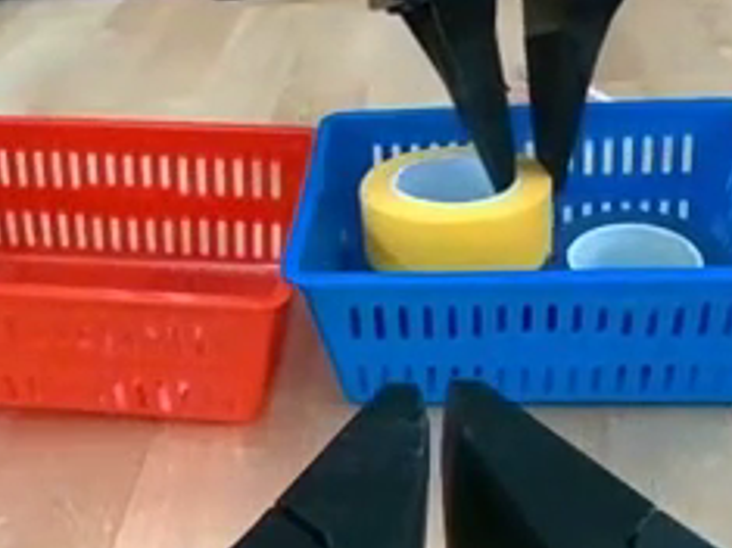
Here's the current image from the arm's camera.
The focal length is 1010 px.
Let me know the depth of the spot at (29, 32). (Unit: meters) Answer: 0.667 m.
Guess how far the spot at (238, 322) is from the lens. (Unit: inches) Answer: 11.4 in.
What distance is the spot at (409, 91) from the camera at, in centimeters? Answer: 53.5 cm.
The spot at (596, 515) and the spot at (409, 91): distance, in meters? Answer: 0.475 m.
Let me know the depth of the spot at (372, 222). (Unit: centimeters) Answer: 33.8 cm.
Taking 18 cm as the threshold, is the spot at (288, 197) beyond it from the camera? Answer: Yes.
